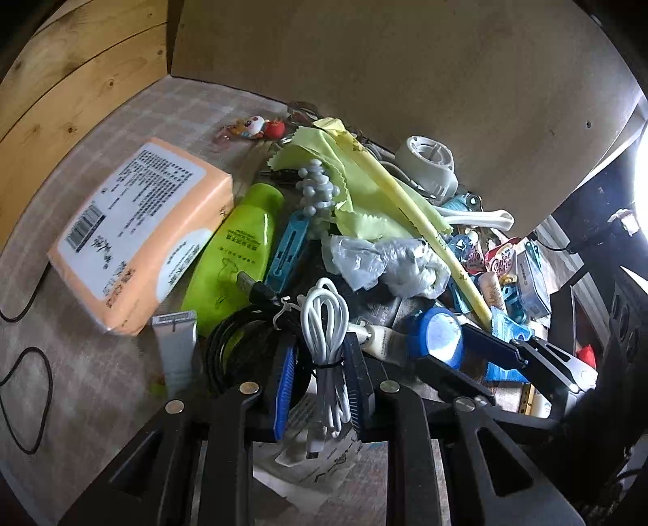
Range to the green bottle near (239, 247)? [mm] ~149 mm
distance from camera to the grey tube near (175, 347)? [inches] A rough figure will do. ~5 in
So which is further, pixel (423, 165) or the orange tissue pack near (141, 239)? pixel (423, 165)
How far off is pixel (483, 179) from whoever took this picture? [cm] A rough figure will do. ~23 cm
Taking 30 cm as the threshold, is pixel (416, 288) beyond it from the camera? no
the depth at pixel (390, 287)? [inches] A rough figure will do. ~6 in
